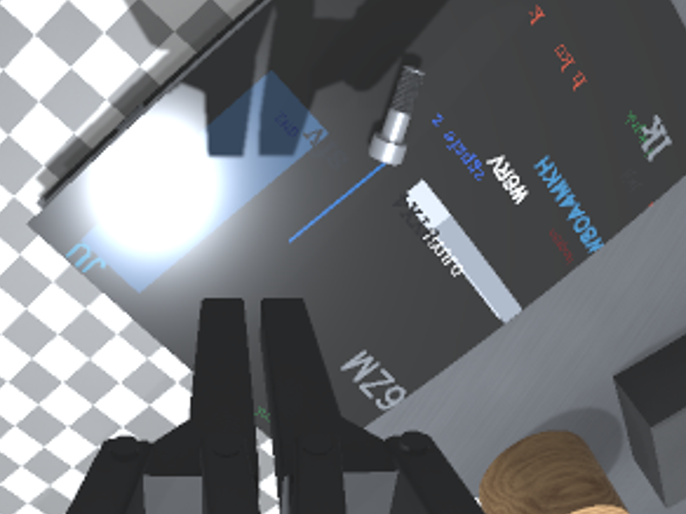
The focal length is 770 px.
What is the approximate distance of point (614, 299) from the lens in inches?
10.55

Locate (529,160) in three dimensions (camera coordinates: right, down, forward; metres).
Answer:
(0.054, -0.027, 0.218)

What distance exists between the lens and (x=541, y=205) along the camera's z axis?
22.5 centimetres

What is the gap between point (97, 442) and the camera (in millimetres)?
256

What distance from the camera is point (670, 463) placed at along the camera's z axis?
0.872 ft

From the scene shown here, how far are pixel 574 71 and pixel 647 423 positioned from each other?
0.420 ft

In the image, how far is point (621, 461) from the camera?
30.8 centimetres

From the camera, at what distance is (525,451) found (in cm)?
28.4

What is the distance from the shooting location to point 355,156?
0.207 meters

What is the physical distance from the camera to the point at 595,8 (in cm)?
20.1

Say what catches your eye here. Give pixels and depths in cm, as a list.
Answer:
- bolt [398,118]: 19.7 cm
- cylinder [557,510]: 25.5 cm
- book [489,134]: 21.2 cm

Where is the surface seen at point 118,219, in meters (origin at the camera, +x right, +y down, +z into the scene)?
(-0.060, -0.010, 0.201)
